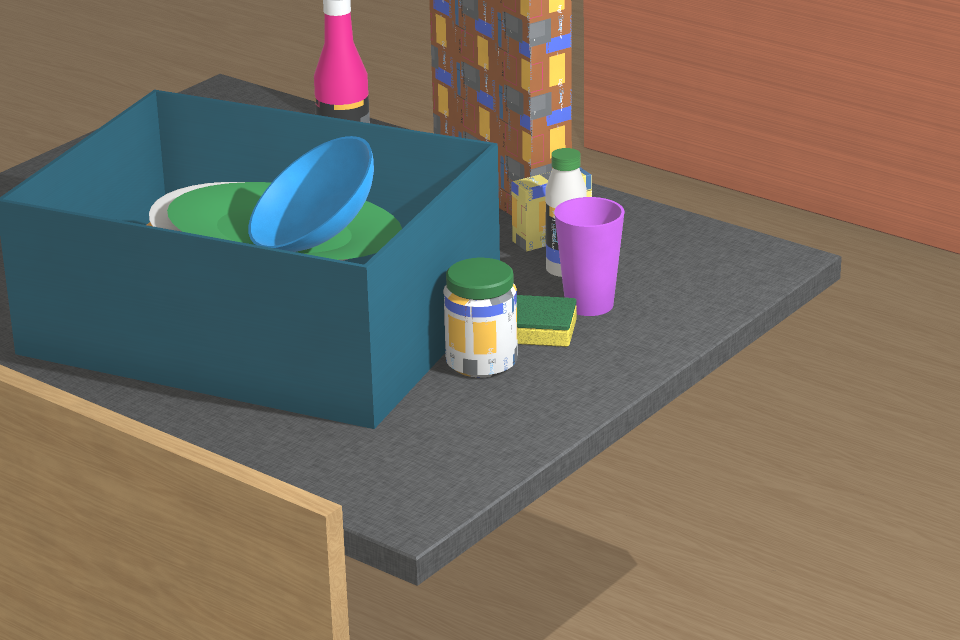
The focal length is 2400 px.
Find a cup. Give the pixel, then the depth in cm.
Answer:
[589,251], 240.6 cm

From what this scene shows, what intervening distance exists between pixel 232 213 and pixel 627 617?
106.6 cm

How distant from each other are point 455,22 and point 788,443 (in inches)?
47.94

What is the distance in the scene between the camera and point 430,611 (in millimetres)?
3262

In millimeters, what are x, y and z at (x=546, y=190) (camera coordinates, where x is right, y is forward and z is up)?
(69, 2499, 135)

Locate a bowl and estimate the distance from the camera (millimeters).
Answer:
(314,196), 2381 millimeters

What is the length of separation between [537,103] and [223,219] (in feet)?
1.26

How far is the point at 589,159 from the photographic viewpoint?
457.9 centimetres

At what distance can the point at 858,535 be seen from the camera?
11.173 ft

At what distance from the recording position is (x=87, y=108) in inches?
191.14

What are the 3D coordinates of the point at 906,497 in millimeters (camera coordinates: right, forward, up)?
(621, 3492, -258)

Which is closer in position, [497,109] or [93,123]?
[497,109]

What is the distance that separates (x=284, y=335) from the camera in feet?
7.38

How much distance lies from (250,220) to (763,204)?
2163 mm

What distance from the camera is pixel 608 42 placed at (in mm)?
4486

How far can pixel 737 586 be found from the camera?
129.89 inches

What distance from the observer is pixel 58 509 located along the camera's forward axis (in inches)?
84.69

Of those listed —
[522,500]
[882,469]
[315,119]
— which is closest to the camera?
[522,500]

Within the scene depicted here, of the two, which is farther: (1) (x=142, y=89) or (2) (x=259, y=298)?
(1) (x=142, y=89)
